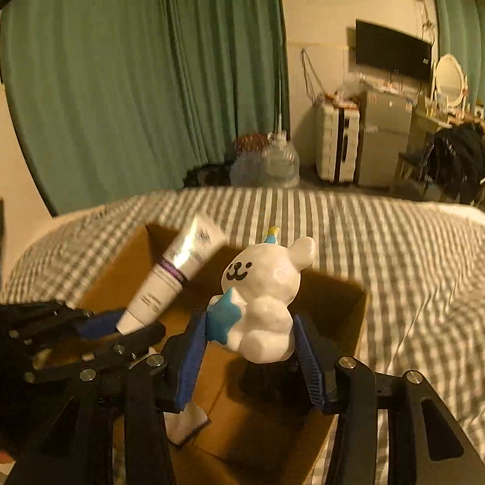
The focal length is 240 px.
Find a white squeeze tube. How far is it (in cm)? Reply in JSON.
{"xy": [202, 238], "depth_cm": 17.1}
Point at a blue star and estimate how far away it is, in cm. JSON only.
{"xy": [223, 313], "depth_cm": 9.7}
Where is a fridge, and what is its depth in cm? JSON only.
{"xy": [386, 114], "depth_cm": 122.5}
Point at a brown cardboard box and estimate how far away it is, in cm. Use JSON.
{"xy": [255, 449], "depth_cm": 16.0}
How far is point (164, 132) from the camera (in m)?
1.450
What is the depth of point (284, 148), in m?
1.357
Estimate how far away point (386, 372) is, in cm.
18.5
